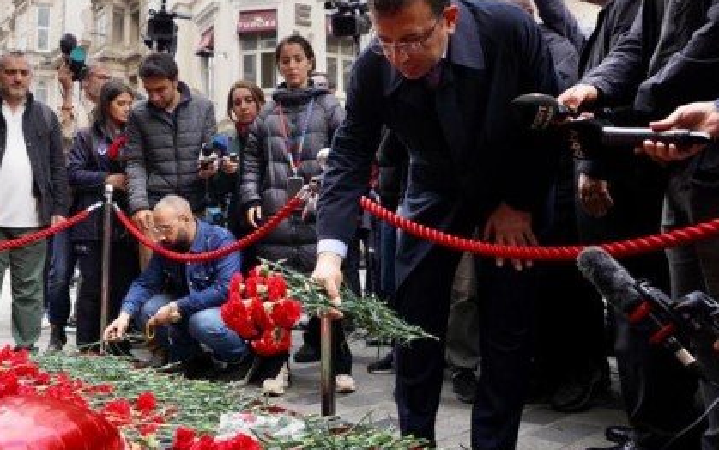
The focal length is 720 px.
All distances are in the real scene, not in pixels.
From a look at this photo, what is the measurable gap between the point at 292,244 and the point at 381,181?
44.3 inches

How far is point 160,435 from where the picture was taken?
2342mm

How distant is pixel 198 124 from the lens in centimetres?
476

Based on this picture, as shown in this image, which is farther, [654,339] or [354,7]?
[354,7]

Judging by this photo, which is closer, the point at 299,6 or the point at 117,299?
the point at 117,299

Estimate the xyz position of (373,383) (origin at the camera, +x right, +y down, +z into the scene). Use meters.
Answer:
(0.06, 0.95, 4.45)

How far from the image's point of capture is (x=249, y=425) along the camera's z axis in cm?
248

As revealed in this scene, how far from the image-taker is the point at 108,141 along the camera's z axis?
526 centimetres

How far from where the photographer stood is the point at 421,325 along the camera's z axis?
261 cm

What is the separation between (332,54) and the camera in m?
20.2

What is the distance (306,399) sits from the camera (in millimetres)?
3918

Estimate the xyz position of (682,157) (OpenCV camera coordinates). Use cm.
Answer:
(80, -18, 194)

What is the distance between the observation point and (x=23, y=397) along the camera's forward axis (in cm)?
179

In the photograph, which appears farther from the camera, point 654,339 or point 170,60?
point 170,60

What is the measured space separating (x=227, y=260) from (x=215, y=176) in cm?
111

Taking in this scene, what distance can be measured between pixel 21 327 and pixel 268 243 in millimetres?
1736

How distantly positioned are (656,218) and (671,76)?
0.78 meters

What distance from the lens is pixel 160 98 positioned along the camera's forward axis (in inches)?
182

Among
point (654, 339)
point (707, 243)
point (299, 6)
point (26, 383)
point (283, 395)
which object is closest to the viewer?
point (654, 339)

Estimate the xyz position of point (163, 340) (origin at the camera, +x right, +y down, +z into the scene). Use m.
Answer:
(-1.22, 0.72, 4.41)

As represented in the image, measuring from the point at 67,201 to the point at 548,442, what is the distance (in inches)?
133

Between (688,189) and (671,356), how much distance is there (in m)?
0.82

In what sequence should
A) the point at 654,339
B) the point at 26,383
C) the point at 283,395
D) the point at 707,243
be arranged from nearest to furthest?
the point at 654,339, the point at 707,243, the point at 26,383, the point at 283,395
